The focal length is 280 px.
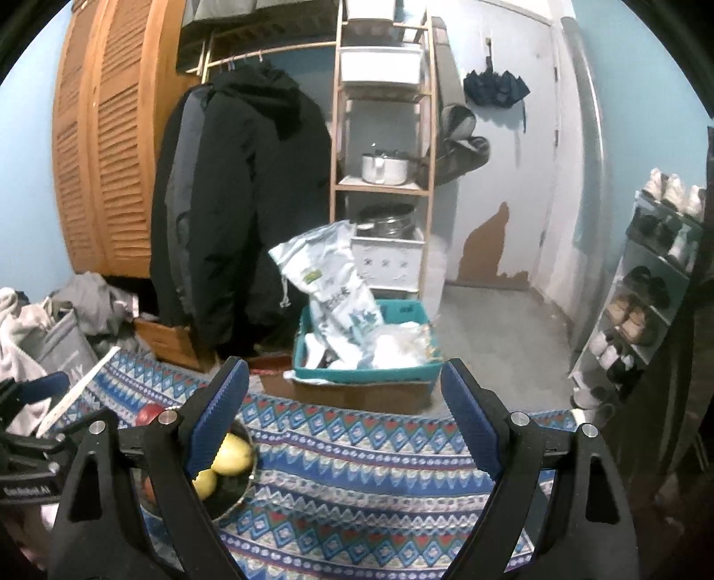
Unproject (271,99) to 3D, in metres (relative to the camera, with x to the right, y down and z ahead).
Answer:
(-0.199, -0.509, 0.595)

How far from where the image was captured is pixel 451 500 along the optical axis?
1.030 ft

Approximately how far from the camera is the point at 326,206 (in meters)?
0.804

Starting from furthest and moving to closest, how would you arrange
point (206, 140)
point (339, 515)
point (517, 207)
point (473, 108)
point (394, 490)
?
point (517, 207) → point (473, 108) → point (206, 140) → point (394, 490) → point (339, 515)

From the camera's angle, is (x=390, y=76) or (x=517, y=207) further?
(x=517, y=207)

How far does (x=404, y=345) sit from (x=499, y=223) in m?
1.277

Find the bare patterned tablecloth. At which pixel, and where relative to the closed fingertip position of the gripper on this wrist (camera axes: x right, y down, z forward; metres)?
(357,468), offset (0.018, 0.251, 0.245)

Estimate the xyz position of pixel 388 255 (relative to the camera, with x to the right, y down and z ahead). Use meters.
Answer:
(0.127, -0.097, 0.796)

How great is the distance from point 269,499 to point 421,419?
0.290 meters

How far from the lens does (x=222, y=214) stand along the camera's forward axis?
579 millimetres

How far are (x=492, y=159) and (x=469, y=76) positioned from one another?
501 millimetres

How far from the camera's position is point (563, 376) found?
94.2cm

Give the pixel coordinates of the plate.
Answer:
(245,486)

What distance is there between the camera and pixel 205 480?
0.292m

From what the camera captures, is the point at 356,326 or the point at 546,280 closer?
the point at 356,326

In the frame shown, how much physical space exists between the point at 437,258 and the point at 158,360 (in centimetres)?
129.9

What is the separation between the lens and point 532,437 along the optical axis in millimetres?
57

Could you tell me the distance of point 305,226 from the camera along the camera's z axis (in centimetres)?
72.1

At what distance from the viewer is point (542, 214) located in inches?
54.89
